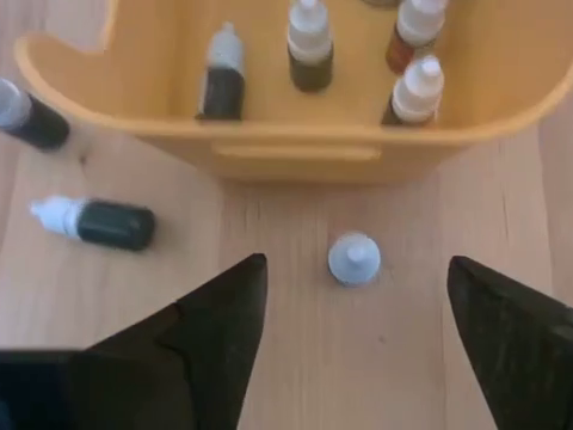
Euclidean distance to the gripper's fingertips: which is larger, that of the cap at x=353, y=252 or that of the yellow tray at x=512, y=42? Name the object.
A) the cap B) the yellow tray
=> B) the yellow tray
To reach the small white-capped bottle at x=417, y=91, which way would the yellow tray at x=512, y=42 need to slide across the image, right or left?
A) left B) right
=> A) left
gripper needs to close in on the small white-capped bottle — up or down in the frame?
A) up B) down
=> A) up
